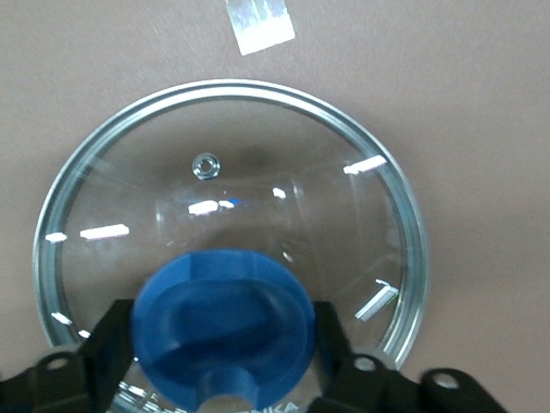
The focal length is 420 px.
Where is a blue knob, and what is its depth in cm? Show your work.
Position in the image: (225, 329)
Edges: (131, 332), (314, 327)
Span in pixels = sqrt((314 - 131)**2 + (332 - 327)**2) = 183 px
Real span ~ 6.1 cm
Depth = focal length * real span / span in pixels = 420 * 6.1 / 183 = 14.0 cm
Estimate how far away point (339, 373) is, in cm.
10.8
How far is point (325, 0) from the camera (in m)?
0.173
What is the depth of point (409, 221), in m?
0.184
